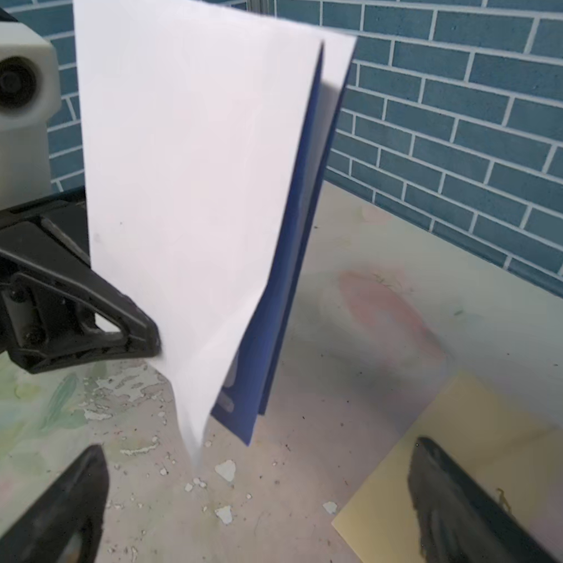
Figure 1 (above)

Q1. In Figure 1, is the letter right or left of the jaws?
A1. left

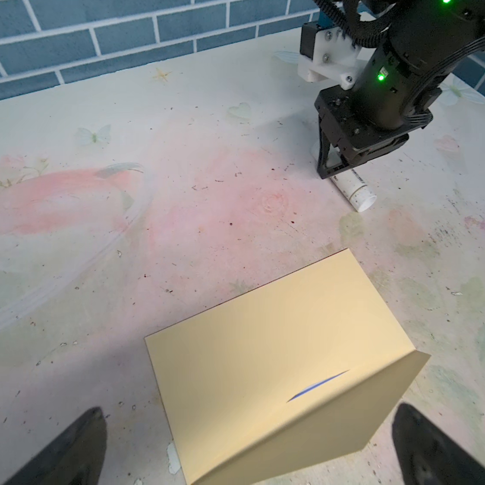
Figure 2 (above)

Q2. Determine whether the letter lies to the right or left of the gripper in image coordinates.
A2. right

